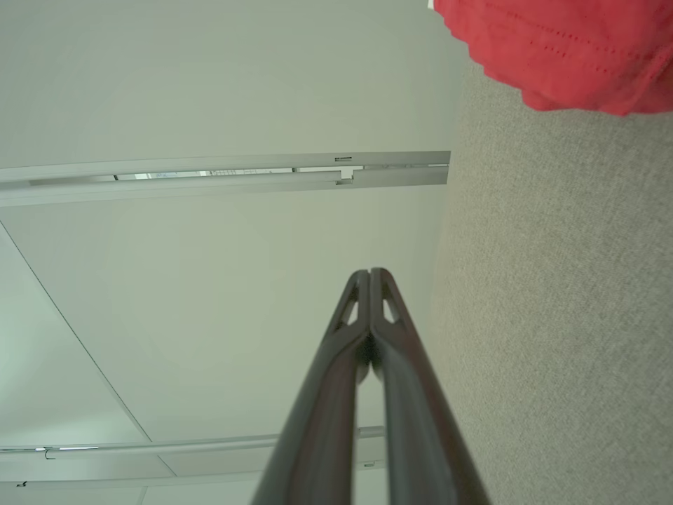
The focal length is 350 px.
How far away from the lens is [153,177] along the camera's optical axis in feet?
2.277

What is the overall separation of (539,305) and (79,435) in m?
1.578

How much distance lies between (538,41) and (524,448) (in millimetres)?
255

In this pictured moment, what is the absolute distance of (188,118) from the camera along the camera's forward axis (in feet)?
2.071

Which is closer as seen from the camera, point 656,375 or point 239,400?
point 656,375

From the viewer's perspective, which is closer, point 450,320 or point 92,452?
point 450,320

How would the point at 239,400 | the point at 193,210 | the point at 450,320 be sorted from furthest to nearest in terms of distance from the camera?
the point at 239,400 → the point at 193,210 → the point at 450,320

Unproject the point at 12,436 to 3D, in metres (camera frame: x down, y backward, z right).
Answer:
(0.657, -1.237, -1.156)

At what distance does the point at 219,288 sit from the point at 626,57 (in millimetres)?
851

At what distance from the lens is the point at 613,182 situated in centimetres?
14.8

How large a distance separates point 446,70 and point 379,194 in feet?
0.844

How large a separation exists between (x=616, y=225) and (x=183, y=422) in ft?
4.431

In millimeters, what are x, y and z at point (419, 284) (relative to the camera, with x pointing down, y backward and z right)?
(81, -853, 207)

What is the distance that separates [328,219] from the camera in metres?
0.746

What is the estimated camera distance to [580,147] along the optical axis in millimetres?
168

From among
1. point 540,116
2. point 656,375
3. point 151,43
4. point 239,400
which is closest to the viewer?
point 656,375

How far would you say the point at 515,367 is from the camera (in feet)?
0.794

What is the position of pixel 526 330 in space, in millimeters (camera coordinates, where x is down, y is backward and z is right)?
(53, -224, 128)

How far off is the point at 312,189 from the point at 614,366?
2.002 ft

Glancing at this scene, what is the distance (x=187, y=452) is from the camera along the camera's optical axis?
128.9cm

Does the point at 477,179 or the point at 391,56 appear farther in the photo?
the point at 391,56

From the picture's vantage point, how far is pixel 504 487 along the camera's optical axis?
0.265m

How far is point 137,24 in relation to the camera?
547 millimetres
